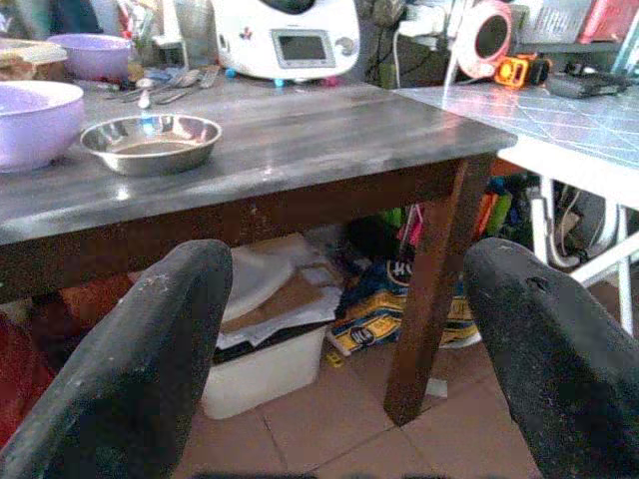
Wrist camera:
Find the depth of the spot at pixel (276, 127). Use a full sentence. Relative to the camera, the spot at pixel (276, 127) sits at a depth of 0.538 meters.
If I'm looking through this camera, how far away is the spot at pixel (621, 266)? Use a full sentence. Looking through the camera, the spot at pixel (621, 266) is about 0.693 meters away.
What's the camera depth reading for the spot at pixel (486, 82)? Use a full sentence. Looking through the camera, the spot at pixel (486, 82) is about 0.922 meters away.
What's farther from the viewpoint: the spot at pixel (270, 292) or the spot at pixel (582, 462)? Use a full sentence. Comparing the spot at pixel (582, 462) and the spot at pixel (270, 292), the more distant object is the spot at pixel (270, 292).
